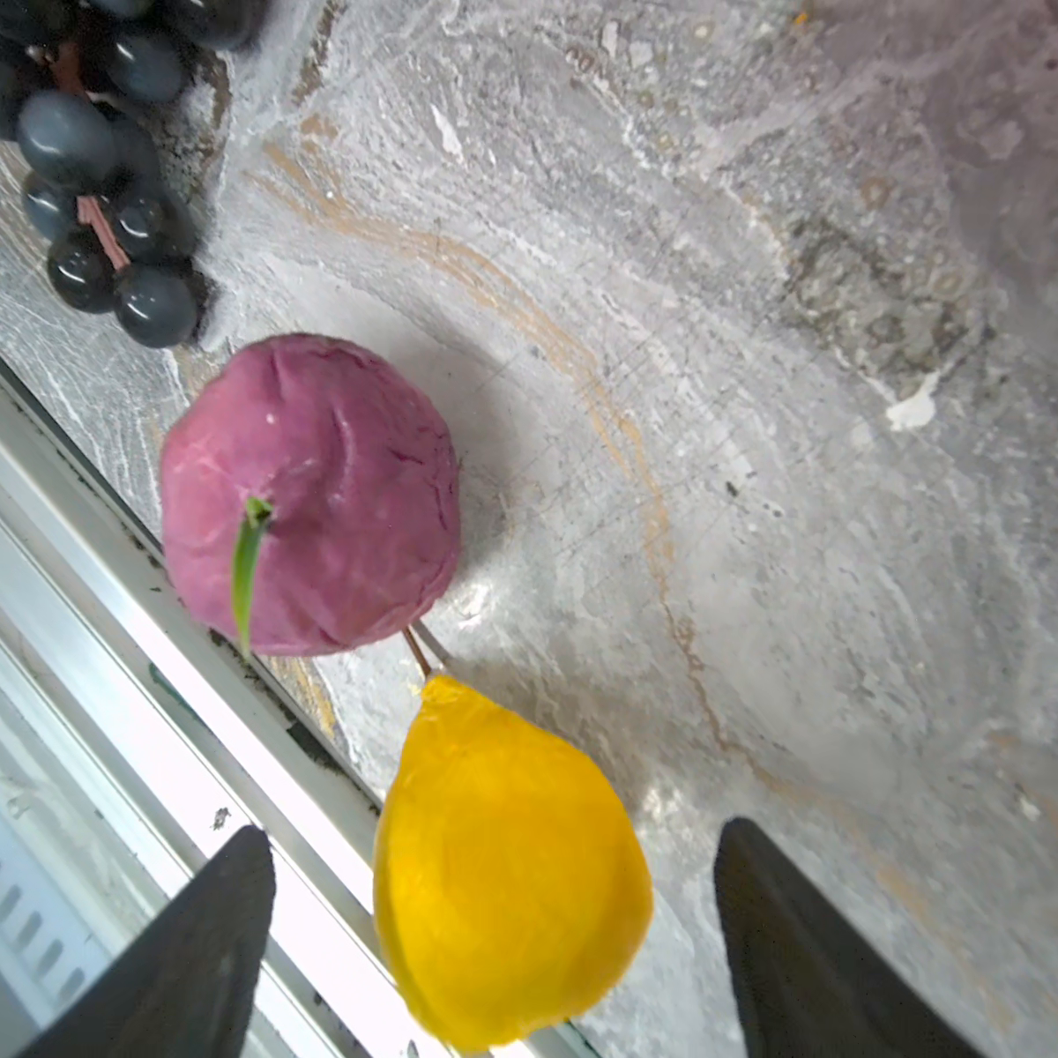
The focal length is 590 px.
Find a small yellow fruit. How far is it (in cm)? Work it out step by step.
Location: (502, 949)
Edges: (378, 837), (645, 929)
Size in the image = sqrt((645 - 378)^2 + (929 - 837)^2) = 282 px
True size ≈ 4.9 cm
Distance from the camera = focal length * true size / size in the image = 590 * 4.9 / 282 = 10.3 cm
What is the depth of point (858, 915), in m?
0.123
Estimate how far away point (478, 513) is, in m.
0.139
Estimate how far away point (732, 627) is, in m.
0.125
